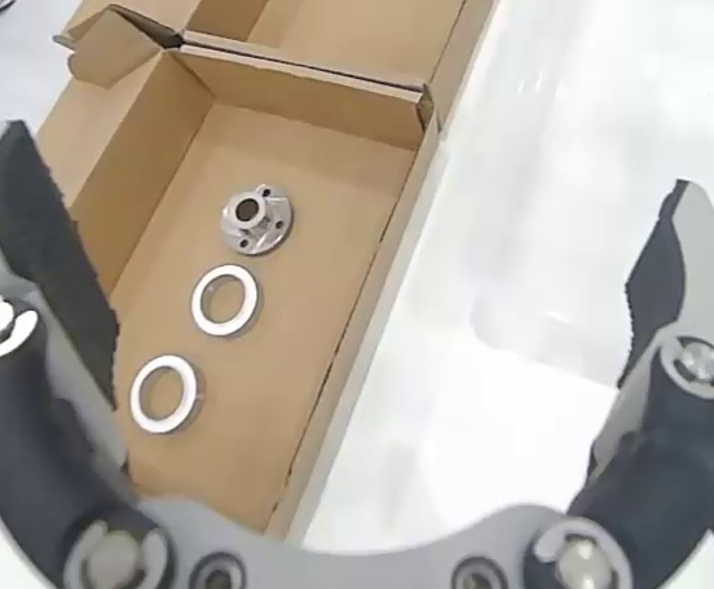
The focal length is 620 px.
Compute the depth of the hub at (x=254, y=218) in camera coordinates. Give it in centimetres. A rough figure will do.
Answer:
Approx. 46 centimetres
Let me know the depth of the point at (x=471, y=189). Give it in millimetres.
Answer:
Approx. 432 millimetres
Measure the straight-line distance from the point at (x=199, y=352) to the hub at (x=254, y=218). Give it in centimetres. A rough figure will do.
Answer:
Approx. 10 centimetres
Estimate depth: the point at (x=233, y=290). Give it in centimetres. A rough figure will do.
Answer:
Approx. 46 centimetres
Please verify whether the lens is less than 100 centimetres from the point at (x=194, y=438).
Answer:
Yes
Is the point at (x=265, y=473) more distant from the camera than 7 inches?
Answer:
Yes
